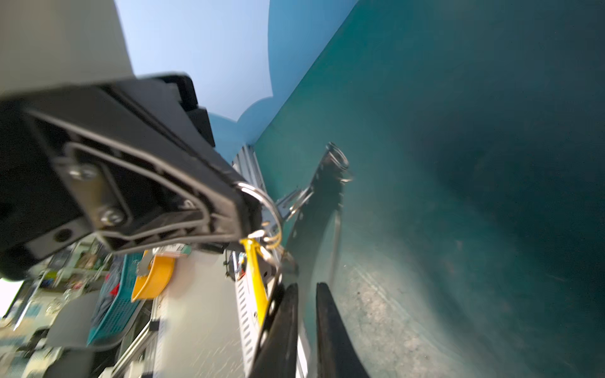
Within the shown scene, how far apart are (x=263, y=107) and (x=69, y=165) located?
0.58 metres

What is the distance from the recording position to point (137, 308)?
95.8 centimetres

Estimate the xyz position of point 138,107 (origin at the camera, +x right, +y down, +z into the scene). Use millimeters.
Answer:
(-60, -22, 77)

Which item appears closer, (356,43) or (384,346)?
(384,346)

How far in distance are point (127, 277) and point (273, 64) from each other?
3.478 ft

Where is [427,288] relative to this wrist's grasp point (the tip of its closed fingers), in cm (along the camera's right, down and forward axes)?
(12.8, 6.1, 12.4)

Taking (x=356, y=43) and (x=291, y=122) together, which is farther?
(x=291, y=122)

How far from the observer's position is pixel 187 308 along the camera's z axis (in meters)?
0.54

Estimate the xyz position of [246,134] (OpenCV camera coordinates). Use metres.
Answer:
(-0.178, -0.111, 0.653)

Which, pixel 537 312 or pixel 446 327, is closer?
pixel 537 312

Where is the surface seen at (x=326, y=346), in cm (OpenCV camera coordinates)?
(0.6, 4.8, 6.3)

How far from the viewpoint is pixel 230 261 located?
0.47 metres

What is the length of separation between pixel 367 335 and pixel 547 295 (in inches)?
6.40

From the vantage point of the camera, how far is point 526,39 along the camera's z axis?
23.7 centimetres

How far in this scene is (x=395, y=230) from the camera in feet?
0.86

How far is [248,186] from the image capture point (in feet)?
0.21

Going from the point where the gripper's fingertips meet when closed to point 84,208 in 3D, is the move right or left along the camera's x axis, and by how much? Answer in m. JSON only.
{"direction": "left", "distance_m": 0.084}

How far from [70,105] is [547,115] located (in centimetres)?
33.6

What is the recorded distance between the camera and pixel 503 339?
0.564 feet

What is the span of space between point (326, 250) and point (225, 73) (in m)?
0.48

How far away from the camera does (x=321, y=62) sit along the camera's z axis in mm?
541

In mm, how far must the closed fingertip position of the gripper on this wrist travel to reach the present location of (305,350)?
260

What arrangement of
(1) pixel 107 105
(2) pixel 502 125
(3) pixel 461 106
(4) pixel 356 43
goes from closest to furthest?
(1) pixel 107 105
(2) pixel 502 125
(3) pixel 461 106
(4) pixel 356 43

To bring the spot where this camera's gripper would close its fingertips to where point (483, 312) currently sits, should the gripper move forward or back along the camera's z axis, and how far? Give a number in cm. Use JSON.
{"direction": "forward", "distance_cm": 9.1}

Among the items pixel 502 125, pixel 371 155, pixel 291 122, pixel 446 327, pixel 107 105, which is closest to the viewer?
pixel 107 105

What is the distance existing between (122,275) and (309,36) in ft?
3.87

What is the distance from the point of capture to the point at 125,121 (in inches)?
2.75
